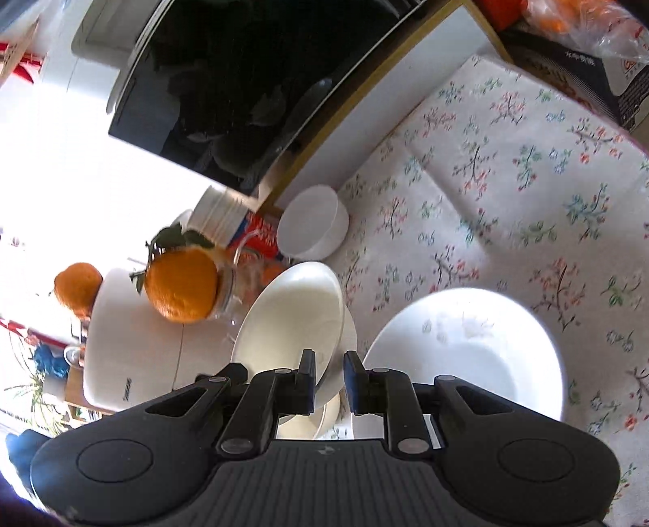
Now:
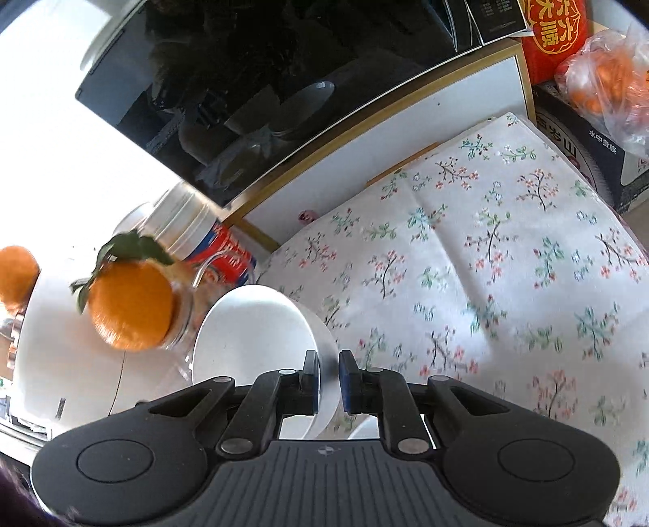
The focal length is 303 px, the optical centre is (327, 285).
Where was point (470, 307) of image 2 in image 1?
[463, 222]
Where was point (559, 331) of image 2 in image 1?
[550, 223]
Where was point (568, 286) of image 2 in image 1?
[550, 181]
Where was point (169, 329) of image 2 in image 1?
[216, 299]
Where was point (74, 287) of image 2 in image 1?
[132, 276]
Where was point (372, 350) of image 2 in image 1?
[388, 283]
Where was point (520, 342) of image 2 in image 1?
[514, 241]
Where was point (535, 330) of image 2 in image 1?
[526, 227]
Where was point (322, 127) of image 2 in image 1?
[310, 111]
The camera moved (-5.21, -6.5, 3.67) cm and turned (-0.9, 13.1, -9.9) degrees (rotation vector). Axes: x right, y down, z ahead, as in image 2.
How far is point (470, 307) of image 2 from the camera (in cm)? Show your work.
Match in image 1: (463, 222)
Lens distortion: too large to triangulate
Depth ≈ 24.9 cm
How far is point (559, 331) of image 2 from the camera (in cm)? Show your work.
Match in image 1: (550, 223)
Lens distortion: too large to triangulate
Depth ≈ 19.5 cm
